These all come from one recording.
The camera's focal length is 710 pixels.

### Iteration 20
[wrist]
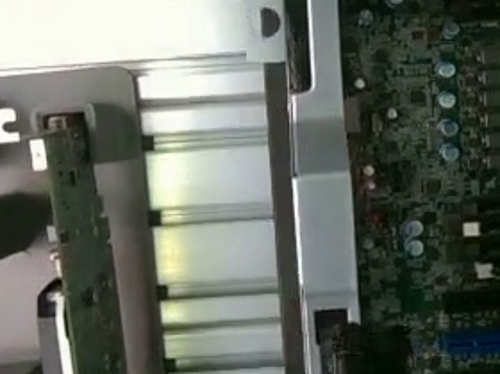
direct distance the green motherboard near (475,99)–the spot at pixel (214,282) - 0.166 meters.
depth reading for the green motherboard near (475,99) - 0.340 meters.

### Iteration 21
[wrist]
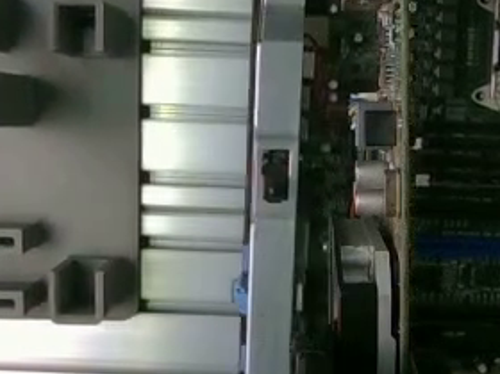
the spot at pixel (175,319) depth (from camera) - 0.448 meters.
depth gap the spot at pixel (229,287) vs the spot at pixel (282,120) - 0.183 meters.

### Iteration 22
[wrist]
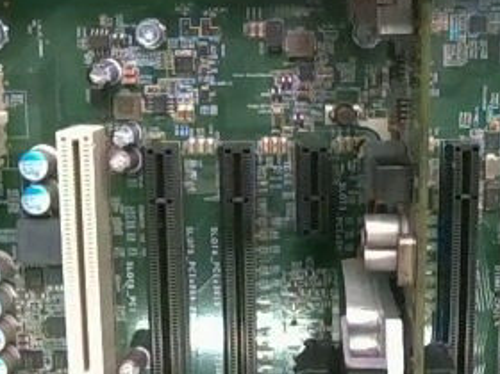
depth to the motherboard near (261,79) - 0.193 meters.
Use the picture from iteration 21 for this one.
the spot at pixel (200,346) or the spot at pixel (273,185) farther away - The spot at pixel (200,346).
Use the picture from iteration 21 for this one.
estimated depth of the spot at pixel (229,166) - 0.433 meters.
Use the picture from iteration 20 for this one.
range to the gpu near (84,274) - 0.321 meters.
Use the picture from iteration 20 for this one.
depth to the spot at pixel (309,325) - 0.207 meters.
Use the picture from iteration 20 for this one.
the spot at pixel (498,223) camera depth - 0.341 meters.
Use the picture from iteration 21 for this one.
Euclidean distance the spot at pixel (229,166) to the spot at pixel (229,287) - 0.075 meters.
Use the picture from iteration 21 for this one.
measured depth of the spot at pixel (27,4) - 0.430 meters.
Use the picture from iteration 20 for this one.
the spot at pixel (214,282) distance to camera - 0.381 meters.
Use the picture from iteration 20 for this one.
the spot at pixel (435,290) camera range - 0.352 meters.
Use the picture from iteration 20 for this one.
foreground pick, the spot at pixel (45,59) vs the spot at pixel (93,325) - The spot at pixel (93,325).
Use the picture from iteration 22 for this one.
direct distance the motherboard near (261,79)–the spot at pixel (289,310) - 0.067 meters.
